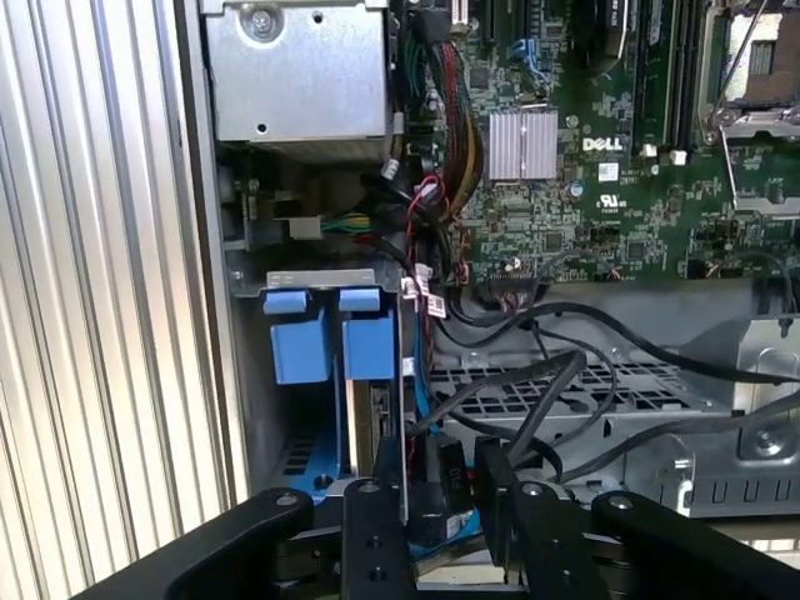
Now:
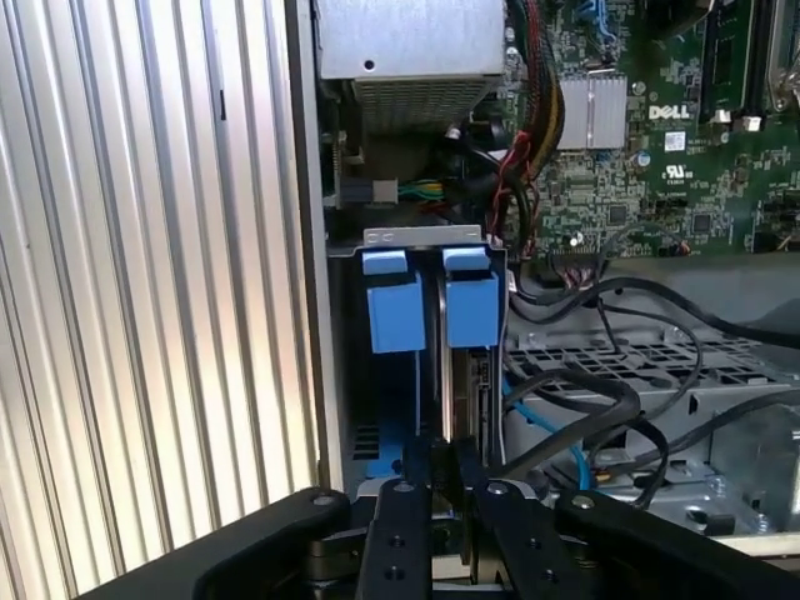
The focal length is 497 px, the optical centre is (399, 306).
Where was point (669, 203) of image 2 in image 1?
[602, 231]
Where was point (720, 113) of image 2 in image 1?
[647, 147]
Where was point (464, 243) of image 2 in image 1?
[360, 285]
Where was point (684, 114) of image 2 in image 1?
[617, 146]
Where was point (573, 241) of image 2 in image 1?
[508, 267]
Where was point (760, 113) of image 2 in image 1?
[686, 147]
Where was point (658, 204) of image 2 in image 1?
[592, 232]
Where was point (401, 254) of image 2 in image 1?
[302, 295]
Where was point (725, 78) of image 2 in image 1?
[651, 114]
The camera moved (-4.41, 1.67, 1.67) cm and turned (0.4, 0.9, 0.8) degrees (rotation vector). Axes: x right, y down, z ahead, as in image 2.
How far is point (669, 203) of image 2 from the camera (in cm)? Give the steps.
In image 1: (602, 231)
Lens distortion: small
Without the rotation = (602, 231) rotated by (-0.4, -0.9, -0.8) degrees = (592, 232)
Parallax in x = 592 - 669 = -77 px
Pixels from centre = 592 - 399 = 193 px
Depth = (focal length * move right - pixels from centre * move ahead) / parallax = (497 * (-4.41) - 193 * 1.67) / (-77) = (-2191.77 - 322.31) / (-77) = -2514.08 / (-77) = 32.7 cm
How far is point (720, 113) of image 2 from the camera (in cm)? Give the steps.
In image 1: (647, 147)
Lens distortion: small
Without the rotation = (647, 147) rotated by (-0.4, -0.9, -0.8) degrees = (635, 149)
Parallax in x = 635 - 720 = -85 px
Pixels from centre = 635 - 399 = 236 px
Depth = (focal length * move right - pixels from centre * move ahead) / parallax = (497 * (-4.41) - 236 * 1.67) / (-85) = (-2191.77 - 394.12) / (-85) = -2585.89 / (-85) = 30.4 cm
